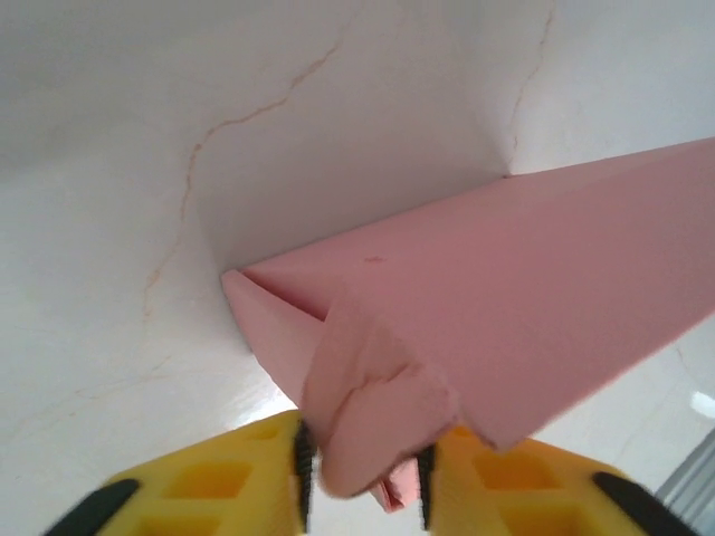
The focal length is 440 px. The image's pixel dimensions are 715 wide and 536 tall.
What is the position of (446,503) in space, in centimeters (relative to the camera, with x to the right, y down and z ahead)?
(1.4, 3.6, 6.7)

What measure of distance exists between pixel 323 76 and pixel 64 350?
0.138 metres

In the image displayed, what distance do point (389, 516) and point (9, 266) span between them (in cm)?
21.2

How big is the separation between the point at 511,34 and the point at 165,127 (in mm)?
168

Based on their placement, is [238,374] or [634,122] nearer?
[238,374]

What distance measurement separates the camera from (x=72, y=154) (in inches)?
5.51

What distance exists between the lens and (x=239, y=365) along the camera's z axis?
18.1 cm

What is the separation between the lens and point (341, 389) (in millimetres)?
78

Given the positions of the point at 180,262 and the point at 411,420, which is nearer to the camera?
the point at 411,420

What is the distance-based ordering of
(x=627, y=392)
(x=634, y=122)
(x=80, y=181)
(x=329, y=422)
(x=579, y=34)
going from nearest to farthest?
1. (x=329, y=422)
2. (x=80, y=181)
3. (x=579, y=34)
4. (x=634, y=122)
5. (x=627, y=392)

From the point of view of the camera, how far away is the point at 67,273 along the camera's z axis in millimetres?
146

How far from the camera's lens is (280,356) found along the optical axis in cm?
12.8

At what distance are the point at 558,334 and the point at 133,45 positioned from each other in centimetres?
15.3

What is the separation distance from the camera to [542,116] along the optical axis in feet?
0.766

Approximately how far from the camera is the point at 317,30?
0.555 ft

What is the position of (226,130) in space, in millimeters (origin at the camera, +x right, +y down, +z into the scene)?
(-48, -50, 161)

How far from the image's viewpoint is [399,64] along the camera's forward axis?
0.188m
